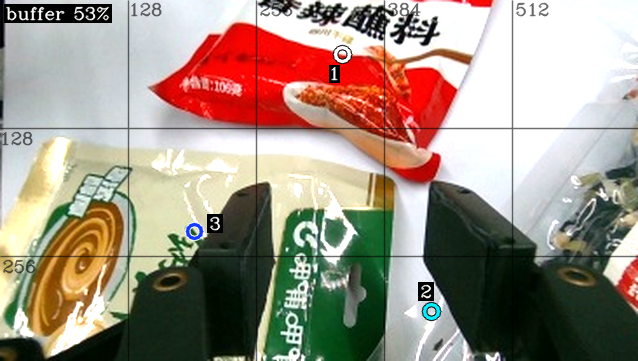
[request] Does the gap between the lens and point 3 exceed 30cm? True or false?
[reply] false
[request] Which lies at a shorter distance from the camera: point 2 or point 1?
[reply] The nearer one is point 2.
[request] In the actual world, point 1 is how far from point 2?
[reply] About 13.4cm, straight-line.
